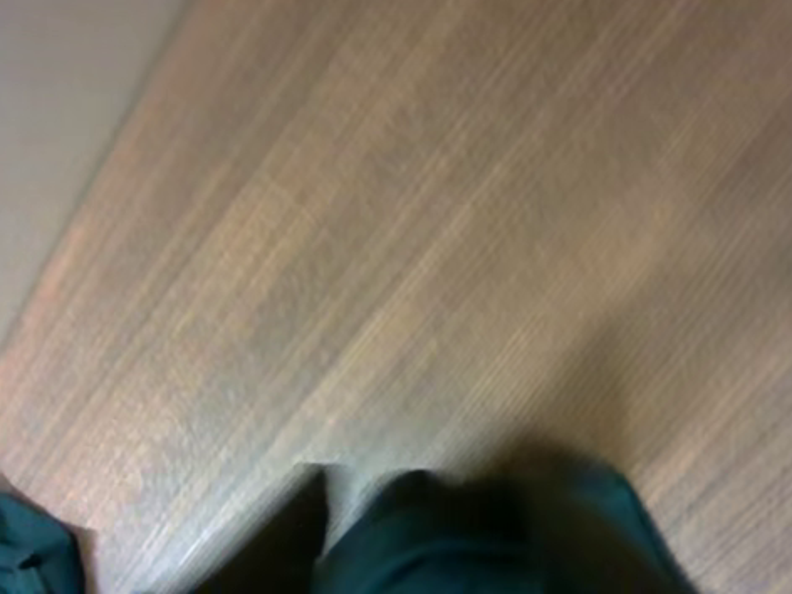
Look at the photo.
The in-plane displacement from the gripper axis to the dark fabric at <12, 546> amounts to 27 cm to the left and 22 cm down.
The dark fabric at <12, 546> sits 39 cm from the gripper's fingertips.
